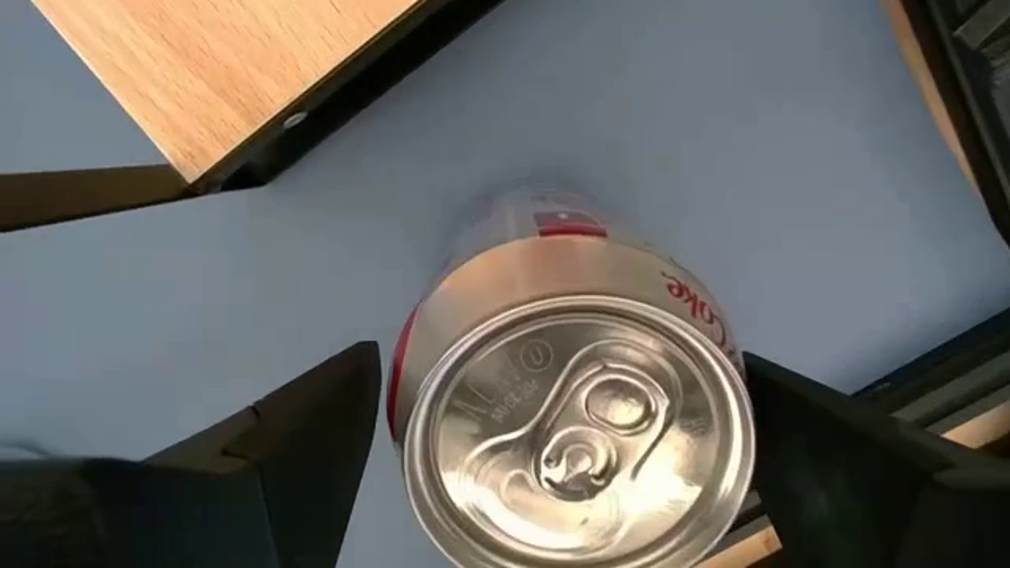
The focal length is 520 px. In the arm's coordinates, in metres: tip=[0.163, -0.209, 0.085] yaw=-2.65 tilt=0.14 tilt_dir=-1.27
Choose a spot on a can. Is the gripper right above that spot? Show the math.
Can: pixel (573, 423)
Going straight down, the gripper lands at: (560, 373)
Error right in the picture ~ -0.001 m
Error up in the picture ~ 0.000 m
Picture right, in the arm's axes = (cos(yaw), sin(yaw)) = (cos(-2.65), sin(-2.65)) = (-0.882, -0.472)
Picture up, in the arm's axes = (-sin(yaw), cos(yaw)) = (0.472, -0.882)
Move = error right * picture right + error up * picture up = -0.001 * (-0.882, -0.472) + 0.000 * (0.472, -0.882) = (0.001, 0.000) m
Goal = tip + move = (0.163, -0.209) + (0.001, 0.000) = (0.164, -0.209) m
Distance to move = sqrt(0.001**2 + 0.000**2) = 0.001 m
Lined up (within 0.02 m)? 0.001 < 0.02, so yes
